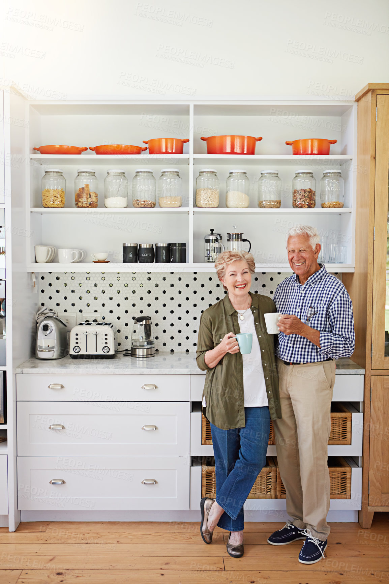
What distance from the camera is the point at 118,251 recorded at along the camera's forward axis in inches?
119

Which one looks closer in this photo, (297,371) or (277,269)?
(297,371)

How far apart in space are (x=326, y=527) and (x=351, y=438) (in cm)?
48

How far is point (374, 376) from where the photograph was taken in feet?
8.38

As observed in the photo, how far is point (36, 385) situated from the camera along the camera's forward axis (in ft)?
8.47

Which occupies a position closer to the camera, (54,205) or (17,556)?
(17,556)

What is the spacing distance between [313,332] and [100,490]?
1.45 metres

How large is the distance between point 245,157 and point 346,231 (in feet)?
2.49

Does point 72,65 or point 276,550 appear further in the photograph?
point 72,65

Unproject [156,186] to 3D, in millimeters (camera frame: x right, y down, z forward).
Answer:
(-236, -649, 2885)

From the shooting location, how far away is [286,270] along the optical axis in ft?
9.01

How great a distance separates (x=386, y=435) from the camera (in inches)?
100

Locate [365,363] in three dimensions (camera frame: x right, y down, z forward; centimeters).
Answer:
(94, 39, 257)

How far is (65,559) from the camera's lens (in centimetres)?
229

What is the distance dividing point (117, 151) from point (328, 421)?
1.89 metres

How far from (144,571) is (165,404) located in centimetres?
79

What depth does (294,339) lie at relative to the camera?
2.29 metres

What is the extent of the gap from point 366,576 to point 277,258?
1.76m

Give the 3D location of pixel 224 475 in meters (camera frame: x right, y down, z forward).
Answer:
(0.15, 0.90, 2.28)

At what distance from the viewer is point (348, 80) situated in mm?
2996

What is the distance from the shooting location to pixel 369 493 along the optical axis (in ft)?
8.43
